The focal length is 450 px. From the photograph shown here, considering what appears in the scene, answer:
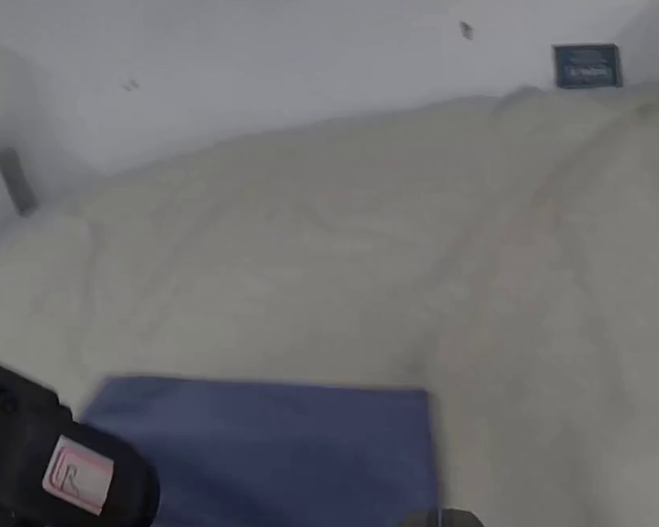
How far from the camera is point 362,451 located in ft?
0.716

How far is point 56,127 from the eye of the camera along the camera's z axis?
4.642ft

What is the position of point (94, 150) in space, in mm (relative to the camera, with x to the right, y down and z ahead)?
(-815, -393, 1424)

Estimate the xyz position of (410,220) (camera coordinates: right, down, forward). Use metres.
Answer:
(0.080, -0.044, 0.451)

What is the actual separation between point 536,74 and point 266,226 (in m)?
0.891

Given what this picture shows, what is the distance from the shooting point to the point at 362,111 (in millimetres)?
1187

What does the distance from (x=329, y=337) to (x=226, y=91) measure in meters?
1.106

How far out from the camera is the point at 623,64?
3.121 ft

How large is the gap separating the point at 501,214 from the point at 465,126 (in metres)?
0.397

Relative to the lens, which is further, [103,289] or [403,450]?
[103,289]

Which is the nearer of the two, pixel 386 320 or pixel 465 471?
pixel 465 471

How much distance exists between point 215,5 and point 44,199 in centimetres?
99.4

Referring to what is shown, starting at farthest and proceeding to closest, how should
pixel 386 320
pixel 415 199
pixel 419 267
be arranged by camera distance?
pixel 415 199
pixel 419 267
pixel 386 320

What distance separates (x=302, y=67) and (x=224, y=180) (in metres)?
0.530

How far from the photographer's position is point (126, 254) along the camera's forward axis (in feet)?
2.013

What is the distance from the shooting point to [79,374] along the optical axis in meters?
0.386

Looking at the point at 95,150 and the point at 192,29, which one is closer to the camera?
the point at 192,29

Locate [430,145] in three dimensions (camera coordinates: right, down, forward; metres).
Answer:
(0.153, -0.188, 0.686)

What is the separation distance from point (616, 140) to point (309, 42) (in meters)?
0.864

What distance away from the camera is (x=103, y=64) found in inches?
50.03

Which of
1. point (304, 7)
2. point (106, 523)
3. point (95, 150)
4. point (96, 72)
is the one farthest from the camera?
point (95, 150)

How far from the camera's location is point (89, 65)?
1.282 m

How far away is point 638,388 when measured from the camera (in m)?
0.201
